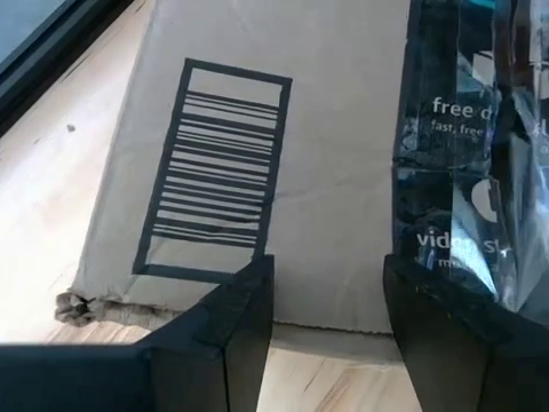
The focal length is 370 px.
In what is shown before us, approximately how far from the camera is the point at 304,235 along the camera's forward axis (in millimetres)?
114

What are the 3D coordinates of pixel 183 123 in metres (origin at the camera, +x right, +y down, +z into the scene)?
(-0.030, -0.027, 0.125)

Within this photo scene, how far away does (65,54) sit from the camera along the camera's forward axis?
10.54 inches

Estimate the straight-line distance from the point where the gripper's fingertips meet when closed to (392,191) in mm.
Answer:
32

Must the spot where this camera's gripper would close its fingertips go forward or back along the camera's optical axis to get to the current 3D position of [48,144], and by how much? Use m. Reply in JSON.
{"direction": "forward", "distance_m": 0.145}

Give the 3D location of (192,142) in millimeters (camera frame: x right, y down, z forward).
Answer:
(-26, -21, 123)

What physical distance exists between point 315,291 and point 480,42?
0.334ft

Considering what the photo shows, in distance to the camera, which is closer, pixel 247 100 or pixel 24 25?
pixel 247 100

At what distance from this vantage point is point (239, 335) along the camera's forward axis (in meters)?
0.065

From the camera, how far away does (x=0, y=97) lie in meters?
0.253

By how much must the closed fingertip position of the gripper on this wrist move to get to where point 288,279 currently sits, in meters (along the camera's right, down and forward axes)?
(-0.013, 0.002, 0.002)

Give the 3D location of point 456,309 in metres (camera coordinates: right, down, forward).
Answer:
(0.035, 0.020, 0.068)

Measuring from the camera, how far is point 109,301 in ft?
0.364

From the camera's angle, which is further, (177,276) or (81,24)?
(81,24)

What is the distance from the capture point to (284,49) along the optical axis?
0.130 metres

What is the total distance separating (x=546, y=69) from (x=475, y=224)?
0.060 m

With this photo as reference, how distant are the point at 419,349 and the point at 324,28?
0.109 m

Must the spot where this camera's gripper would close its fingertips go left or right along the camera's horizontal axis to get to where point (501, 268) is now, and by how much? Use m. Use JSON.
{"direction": "right", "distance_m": 0.050}

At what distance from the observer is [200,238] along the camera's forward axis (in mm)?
115

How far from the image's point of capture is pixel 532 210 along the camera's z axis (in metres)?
0.106

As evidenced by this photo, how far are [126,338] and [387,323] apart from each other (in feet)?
0.540

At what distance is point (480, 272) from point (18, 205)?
0.262 m

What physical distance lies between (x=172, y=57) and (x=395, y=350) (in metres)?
0.119

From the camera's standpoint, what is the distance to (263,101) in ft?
0.413

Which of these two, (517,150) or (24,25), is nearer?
(517,150)
